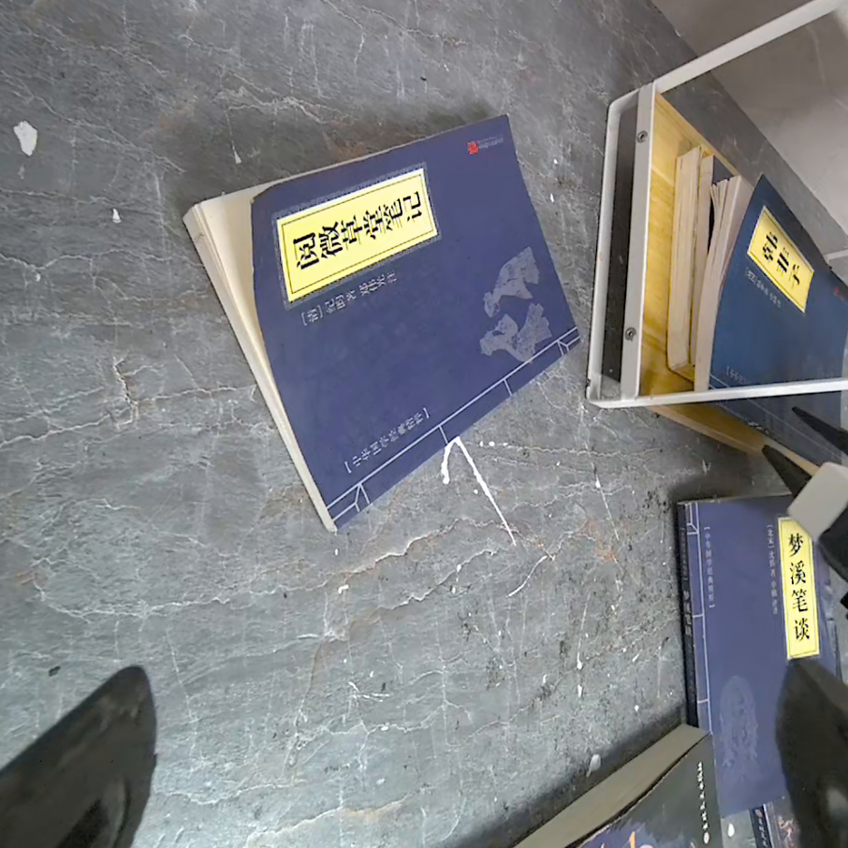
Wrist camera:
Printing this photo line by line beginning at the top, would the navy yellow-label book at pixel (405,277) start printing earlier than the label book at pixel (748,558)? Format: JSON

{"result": "yes"}

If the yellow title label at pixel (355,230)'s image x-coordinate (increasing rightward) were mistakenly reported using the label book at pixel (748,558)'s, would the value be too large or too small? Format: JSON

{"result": "too large"}

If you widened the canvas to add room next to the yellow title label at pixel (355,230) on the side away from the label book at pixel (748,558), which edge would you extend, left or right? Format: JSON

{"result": "left"}

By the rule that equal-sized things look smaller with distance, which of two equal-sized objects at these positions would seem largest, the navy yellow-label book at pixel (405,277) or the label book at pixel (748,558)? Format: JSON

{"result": "the navy yellow-label book"}

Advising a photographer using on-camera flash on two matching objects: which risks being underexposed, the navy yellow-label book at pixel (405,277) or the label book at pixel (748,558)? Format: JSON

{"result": "the label book"}

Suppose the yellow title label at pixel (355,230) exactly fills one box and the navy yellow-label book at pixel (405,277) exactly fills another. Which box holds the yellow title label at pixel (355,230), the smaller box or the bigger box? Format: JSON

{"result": "the smaller box"}

